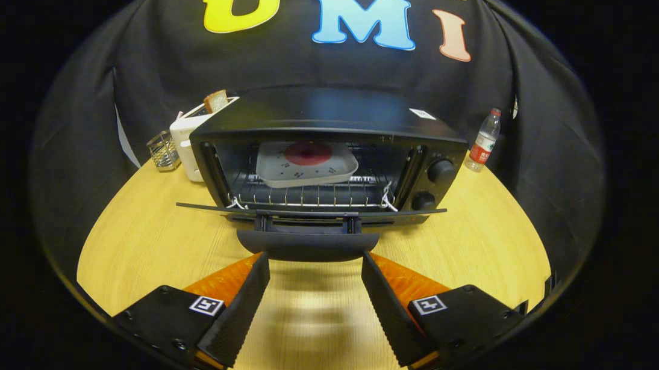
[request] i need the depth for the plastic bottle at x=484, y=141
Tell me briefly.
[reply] The estimated depth of the plastic bottle at x=484, y=141 from the camera is 15.7 inches.
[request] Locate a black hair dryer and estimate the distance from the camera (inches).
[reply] This photo doesn't show any black hair dryer.
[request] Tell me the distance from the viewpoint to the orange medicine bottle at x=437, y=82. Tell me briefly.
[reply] I don't see an orange medicine bottle.
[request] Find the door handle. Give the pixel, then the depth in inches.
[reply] x=309, y=244, 5.4 inches
